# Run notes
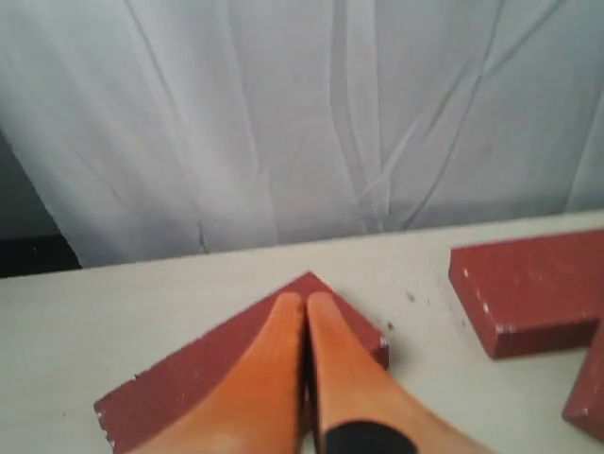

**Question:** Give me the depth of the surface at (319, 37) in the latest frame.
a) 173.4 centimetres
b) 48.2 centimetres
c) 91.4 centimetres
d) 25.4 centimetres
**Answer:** b)

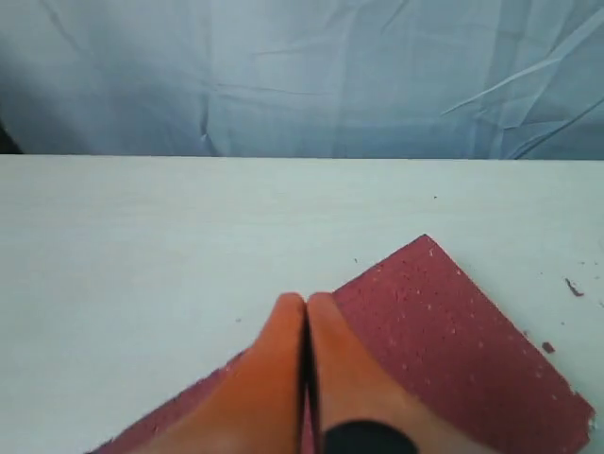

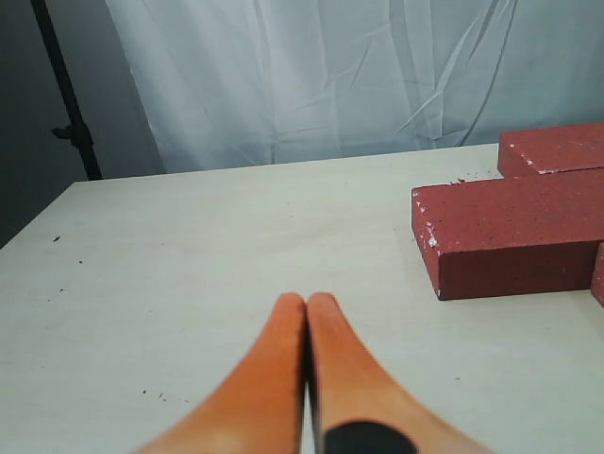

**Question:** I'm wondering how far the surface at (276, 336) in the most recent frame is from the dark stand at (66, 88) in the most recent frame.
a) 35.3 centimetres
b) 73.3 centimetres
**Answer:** b)

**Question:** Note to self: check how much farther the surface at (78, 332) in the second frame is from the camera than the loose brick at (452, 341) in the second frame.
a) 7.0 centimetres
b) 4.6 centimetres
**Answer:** b)

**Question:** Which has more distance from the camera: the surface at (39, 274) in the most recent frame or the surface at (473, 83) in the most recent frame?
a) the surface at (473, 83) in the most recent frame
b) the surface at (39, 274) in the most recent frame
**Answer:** a)

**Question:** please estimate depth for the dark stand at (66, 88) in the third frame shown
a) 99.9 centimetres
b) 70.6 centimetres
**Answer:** b)

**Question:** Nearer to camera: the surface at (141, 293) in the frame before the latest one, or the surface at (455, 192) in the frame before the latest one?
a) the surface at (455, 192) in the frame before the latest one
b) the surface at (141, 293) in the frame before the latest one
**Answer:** b)

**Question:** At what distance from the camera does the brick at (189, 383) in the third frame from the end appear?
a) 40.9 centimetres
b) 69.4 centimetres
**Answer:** a)

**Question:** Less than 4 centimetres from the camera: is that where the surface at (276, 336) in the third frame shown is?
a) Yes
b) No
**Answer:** b)

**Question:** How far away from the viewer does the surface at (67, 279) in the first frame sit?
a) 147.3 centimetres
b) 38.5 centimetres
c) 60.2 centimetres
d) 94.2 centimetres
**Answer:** c)

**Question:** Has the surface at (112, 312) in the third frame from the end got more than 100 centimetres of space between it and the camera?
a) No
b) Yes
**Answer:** a)

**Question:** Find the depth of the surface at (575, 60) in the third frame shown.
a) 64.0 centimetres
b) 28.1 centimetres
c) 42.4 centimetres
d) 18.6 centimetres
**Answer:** a)

